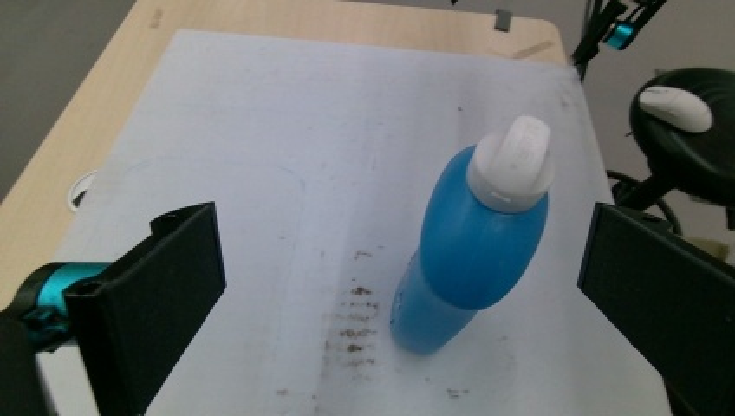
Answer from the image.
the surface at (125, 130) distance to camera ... 38.5 centimeters
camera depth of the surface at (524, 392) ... 27.9 centimeters
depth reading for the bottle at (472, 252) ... 15.5 centimeters
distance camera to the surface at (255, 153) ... 37.7 centimeters
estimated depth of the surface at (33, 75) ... 132.6 centimeters
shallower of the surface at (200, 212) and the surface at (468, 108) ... the surface at (200, 212)
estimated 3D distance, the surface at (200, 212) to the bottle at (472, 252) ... 10.8 centimeters
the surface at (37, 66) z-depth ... 134.4 centimeters
